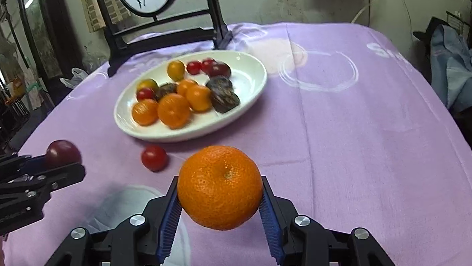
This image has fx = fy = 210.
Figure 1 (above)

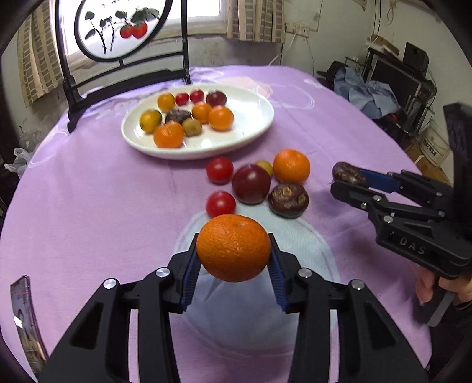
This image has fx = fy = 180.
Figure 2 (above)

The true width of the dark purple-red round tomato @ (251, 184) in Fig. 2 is 0.041 meters.
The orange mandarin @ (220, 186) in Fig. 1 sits 0.095 meters from the camera.
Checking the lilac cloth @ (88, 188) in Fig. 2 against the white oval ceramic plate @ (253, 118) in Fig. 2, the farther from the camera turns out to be the white oval ceramic plate.
